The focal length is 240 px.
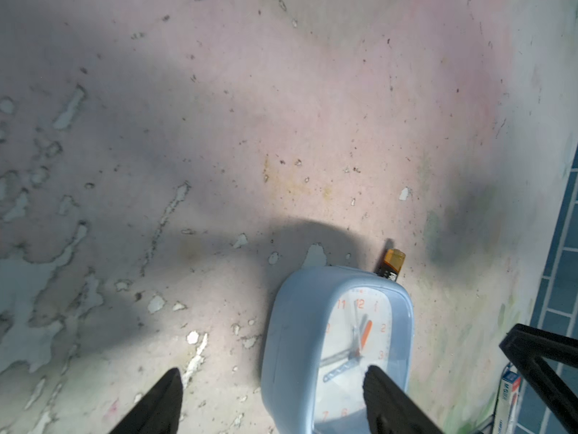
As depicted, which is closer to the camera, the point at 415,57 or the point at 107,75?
the point at 107,75

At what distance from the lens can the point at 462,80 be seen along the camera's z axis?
23.6cm

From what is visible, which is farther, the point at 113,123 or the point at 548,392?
the point at 548,392

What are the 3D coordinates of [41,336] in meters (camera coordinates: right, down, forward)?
(-0.095, 0.043, 0.084)

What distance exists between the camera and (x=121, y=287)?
97mm

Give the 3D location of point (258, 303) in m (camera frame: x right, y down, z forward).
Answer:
(-0.018, 0.047, 0.137)

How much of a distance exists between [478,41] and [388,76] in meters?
0.135

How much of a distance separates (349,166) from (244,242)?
0.086 meters

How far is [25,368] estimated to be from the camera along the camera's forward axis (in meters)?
0.082

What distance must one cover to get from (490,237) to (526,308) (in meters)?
0.304

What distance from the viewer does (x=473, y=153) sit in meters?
0.269

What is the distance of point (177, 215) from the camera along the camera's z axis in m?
0.108

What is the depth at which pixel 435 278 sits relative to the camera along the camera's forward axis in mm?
257

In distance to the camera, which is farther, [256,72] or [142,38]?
[256,72]

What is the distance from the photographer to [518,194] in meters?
0.368

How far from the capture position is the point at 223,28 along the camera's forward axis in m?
0.111

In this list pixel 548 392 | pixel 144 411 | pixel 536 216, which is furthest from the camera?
pixel 536 216

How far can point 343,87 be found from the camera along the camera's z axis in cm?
15.5

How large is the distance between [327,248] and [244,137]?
0.279 feet

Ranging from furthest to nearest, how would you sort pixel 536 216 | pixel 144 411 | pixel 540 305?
pixel 540 305 → pixel 536 216 → pixel 144 411

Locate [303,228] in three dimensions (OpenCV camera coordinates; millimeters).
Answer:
(8, 7, 150)

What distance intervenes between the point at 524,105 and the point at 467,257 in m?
0.195

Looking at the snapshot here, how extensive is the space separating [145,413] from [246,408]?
0.097 metres
